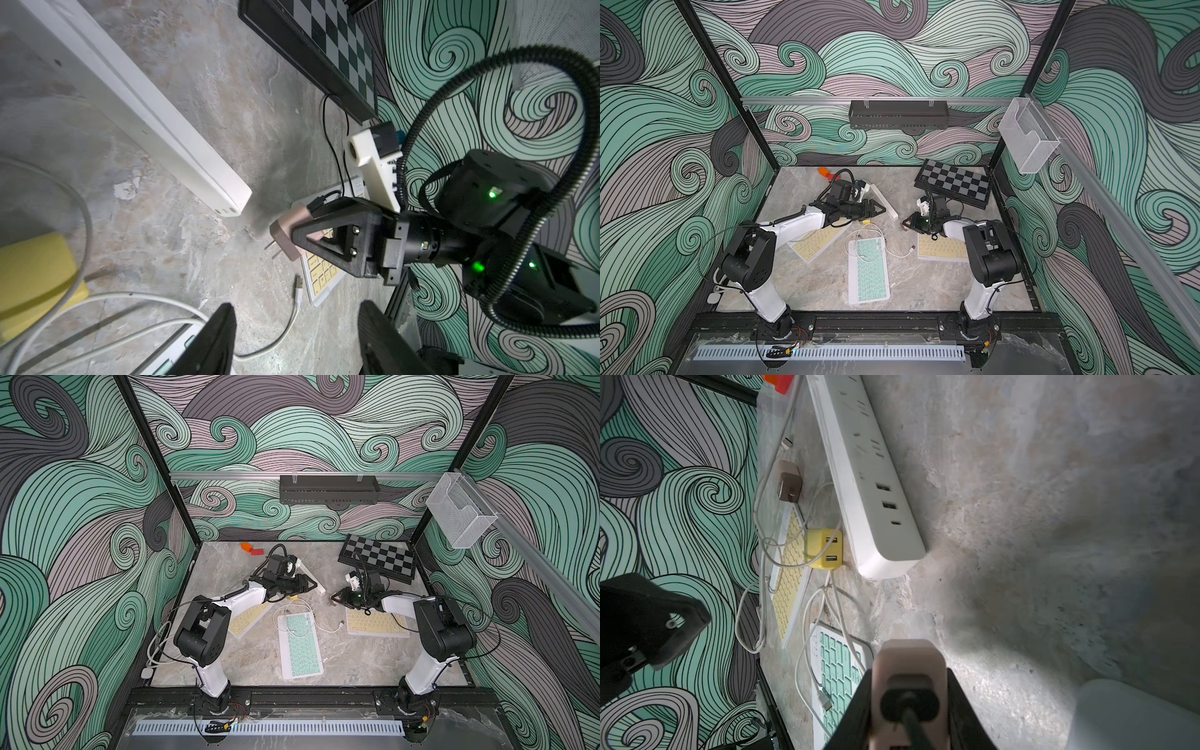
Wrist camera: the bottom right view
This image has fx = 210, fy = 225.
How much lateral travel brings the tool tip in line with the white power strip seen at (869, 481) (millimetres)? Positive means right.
-24
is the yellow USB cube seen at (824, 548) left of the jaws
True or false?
True.
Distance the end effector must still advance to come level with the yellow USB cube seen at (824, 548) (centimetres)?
13.4
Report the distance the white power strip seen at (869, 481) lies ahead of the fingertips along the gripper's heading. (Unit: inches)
3.1
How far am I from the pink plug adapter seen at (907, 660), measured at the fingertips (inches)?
1.1
